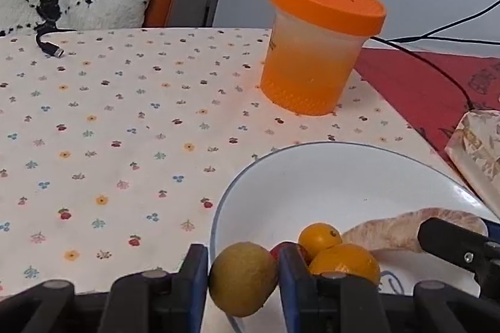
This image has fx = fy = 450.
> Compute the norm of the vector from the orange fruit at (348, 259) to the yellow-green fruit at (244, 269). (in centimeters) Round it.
Best guess: 9 cm.
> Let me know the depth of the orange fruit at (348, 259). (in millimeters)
Depth: 216 mm.
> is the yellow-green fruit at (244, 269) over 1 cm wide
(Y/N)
Y
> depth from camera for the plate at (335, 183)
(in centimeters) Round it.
29 cm, roughly.
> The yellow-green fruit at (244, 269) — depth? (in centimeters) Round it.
14 cm from the camera.
